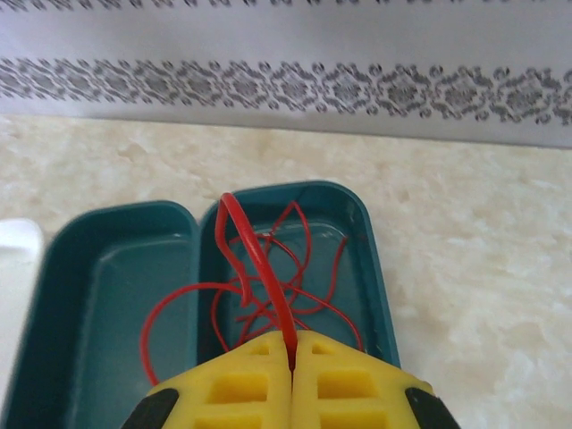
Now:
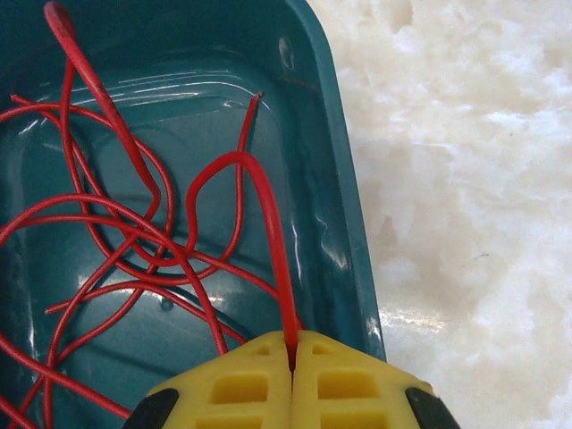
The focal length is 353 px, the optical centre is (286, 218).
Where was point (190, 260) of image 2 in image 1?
[306, 302]
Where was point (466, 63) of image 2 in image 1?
[435, 217]
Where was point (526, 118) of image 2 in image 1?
[467, 241]
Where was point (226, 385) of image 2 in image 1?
on the gripper
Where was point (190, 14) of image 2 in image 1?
[315, 201]
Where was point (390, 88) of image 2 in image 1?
[399, 227]
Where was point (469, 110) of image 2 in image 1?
[438, 237]
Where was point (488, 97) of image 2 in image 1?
[447, 231]
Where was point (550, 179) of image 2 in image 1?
[482, 269]
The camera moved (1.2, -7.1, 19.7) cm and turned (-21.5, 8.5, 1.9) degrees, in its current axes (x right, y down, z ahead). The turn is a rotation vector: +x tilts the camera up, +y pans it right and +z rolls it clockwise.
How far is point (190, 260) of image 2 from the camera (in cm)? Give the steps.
Match in image 1: (306, 302)
Lens distortion: small
With the camera's turn undone = (306, 302) rotated by (21.5, -8.5, -1.9) degrees = (254, 168)
Shift in y = 168 - 260 = -92 px
Pixels from centre = 168 - 218 = -50 px
Depth = (focal length * move down - pixels from centre * move ahead) / shift = (353 * (-7.1) - (-50) * 19.7) / (-92) = (-2506.3 - (-985)) / (-92) = -1521.3 / (-92) = 16.5 cm
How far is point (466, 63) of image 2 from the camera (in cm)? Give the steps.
Match in image 1: (435, 217)
Lens distortion: small
With the camera's turn undone = (435, 217) rotated by (21.5, -8.5, -1.9) degrees = (382, 77)
Shift in x = 382 - 466 = -84 px
Pixels from centre = 382 - 286 = 96 px
Depth = (focal length * move right - pixels from centre * move ahead) / shift = (353 * 1.2 - 96 * 19.7) / (-84) = (423.6 - 1891.2) / (-84) = -1467.6 / (-84) = 17.5 cm
